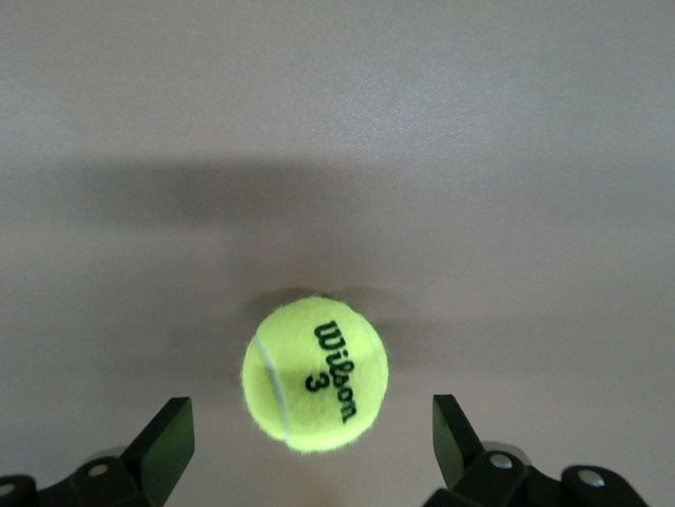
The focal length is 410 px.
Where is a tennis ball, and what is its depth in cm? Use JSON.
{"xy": [314, 370], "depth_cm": 16.8}
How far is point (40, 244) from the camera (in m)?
0.202
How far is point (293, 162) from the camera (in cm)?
19.6
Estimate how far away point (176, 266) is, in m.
0.207
